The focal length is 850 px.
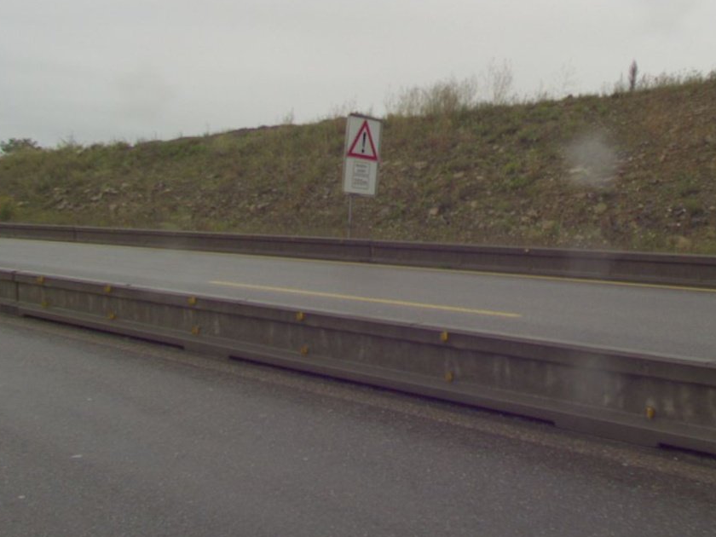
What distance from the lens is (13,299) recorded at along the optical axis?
35.4 feet

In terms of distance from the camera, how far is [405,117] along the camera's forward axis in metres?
31.8

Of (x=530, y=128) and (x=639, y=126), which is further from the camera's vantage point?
(x=530, y=128)

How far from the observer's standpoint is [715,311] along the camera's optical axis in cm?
964

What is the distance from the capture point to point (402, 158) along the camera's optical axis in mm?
29708

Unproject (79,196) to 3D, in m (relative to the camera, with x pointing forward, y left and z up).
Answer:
(41.75, 13.24, 3.42)

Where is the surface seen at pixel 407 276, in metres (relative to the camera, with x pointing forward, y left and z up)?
(14.42, -0.86, -0.12)

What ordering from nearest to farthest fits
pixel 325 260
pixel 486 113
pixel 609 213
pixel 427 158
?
pixel 325 260 < pixel 609 213 < pixel 427 158 < pixel 486 113

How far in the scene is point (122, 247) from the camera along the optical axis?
2343 cm

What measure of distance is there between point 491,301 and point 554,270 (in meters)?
3.42

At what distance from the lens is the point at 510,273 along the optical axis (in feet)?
47.6

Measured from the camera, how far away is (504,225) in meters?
22.3

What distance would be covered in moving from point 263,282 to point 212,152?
25846 mm

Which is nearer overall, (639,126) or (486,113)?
(639,126)

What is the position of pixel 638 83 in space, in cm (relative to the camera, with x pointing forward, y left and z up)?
(2814, -967, 613)

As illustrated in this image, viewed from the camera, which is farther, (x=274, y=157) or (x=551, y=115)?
(x=274, y=157)

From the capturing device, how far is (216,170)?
1435 inches

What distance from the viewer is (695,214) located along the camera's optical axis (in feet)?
64.3

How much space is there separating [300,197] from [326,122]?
5571 millimetres

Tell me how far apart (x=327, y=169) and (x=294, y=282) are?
1824cm

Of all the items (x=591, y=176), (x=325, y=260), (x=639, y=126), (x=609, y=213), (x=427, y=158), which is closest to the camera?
(x=325, y=260)

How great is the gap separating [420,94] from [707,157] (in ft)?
44.2

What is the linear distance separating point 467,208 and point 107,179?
23.2 m
